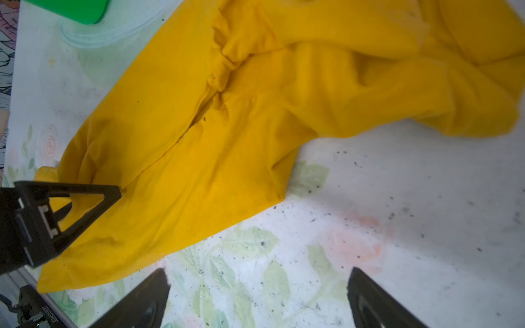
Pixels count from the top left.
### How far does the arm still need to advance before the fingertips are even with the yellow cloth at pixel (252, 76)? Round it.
0.12 meters or so.

